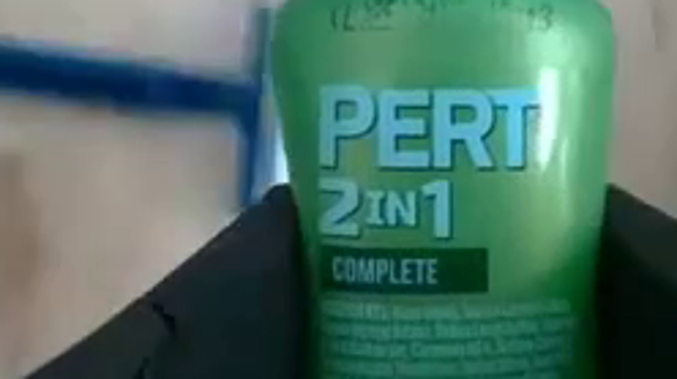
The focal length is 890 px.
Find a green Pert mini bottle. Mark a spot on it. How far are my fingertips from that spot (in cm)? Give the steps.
Where the fingertips would meet: pixel (453, 215), depth ≈ 10.9 cm
Green Pert mini bottle: pixel (443, 50), depth ≈ 8.4 cm
Ahead = object depth - fingertip depth = 8.4 - 10.9 = -2.5 cm
Right of the fingertips ≈ -0.3 cm
Down from the fingertips ≈ -2.0 cm
Total distance = √(ahead² + right² + down²) = √((-2.5)² + (-0.3)² + (-2.0)²) = 3.2 cm
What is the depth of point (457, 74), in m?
0.084
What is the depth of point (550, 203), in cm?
8.6
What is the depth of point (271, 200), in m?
0.099
